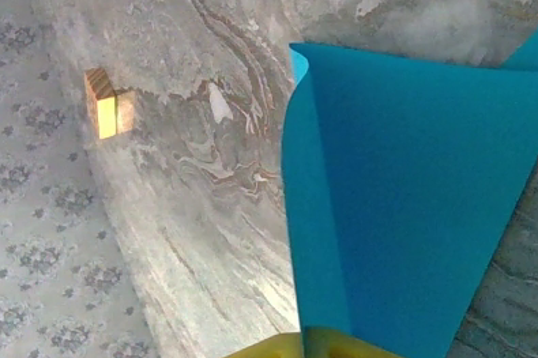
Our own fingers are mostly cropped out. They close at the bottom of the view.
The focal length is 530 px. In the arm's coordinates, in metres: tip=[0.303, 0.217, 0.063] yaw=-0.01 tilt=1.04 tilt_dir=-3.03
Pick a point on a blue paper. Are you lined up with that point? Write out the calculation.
Blue paper: pixel (410, 155)
Spot straight below the gripper: (476, 266)
Offset right in the image ≈ -0.016 m
Offset up in the image ≈ 0.022 m
Image right, in the arm's axes = (cos(yaw), sin(yaw)) = (cos(-0.01), sin(-0.01)) = (1.000, -0.010)
Image up, in the arm's axes = (-sin(yaw), cos(yaw)) = (0.010, 1.000)
Move = offset right * image right + offset up * image up = -0.016 * (1.000, -0.010) + 0.022 * (0.010, 1.000) = (-0.016, 0.022) m
Target = tip + move = (0.303, 0.217) + (-0.016, 0.022) = (0.287, 0.239) m
Distance to move = sqrt((-0.016)^2 + 0.022^2) = 0.027 m
Lined up (within 0.02 m)? 0.027 >= 0.02, so no
